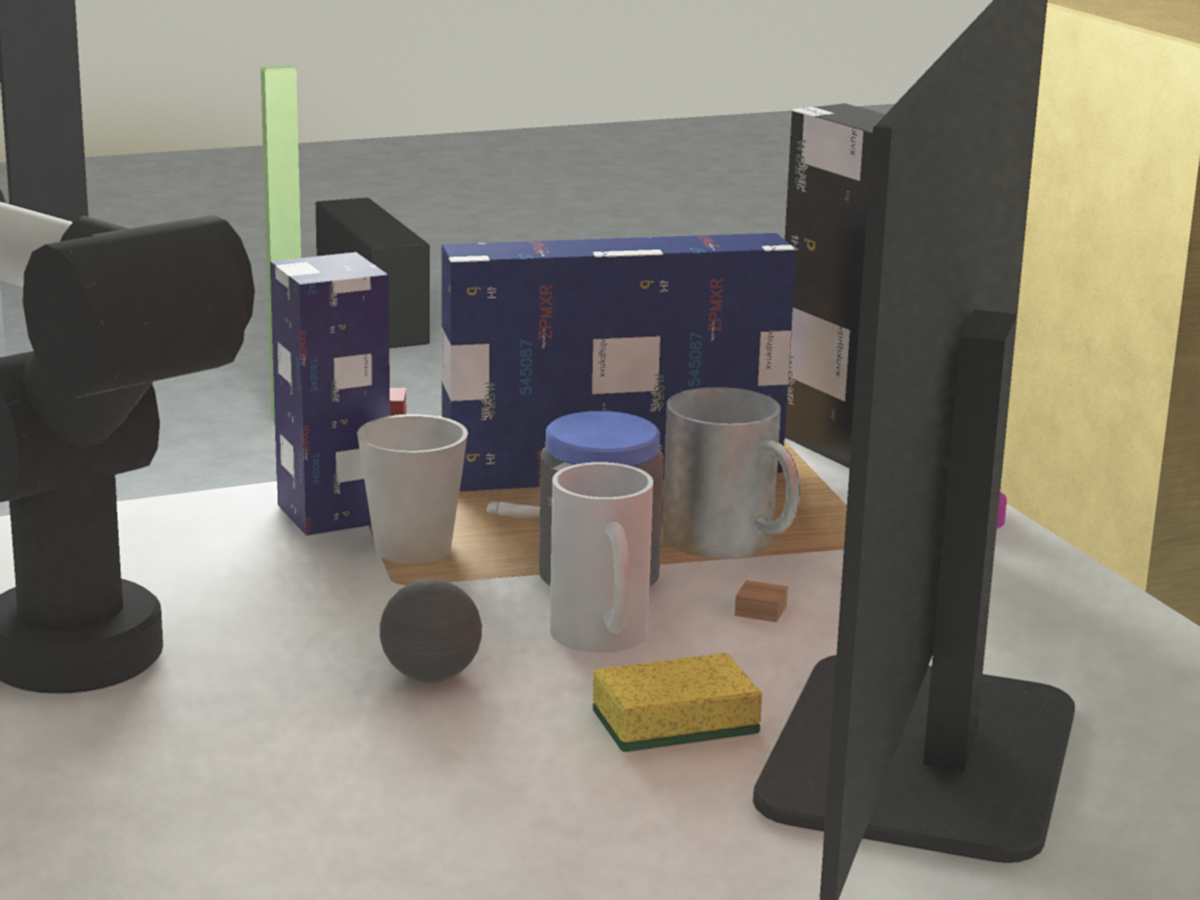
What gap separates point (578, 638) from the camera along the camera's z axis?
145.1 centimetres

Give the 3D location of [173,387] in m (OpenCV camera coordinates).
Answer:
(-0.820, -0.120, 4.145)

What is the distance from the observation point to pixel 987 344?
1.198m

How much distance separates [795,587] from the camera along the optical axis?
5.117 ft

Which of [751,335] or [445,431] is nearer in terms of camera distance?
[445,431]

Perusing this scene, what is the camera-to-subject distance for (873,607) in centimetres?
102.0

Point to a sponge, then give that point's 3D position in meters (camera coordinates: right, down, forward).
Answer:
(676,702), at (0.047, 0.155, 1.322)

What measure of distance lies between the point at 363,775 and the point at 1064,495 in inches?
72.45

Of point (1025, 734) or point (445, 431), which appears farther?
point (445, 431)

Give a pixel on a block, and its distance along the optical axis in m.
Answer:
(761, 601), 1.501 m

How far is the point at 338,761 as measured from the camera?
1.303 m

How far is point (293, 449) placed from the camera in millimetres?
1623

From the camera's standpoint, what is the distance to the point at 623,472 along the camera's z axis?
147.0cm

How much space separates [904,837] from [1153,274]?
1640 mm

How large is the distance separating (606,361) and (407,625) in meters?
0.402

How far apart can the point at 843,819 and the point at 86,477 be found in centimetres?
57.7

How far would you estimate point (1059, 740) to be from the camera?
1.329 m

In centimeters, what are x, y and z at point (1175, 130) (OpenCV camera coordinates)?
(70.5, -39.1, 264.0)

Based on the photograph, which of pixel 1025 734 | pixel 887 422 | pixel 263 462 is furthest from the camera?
pixel 263 462
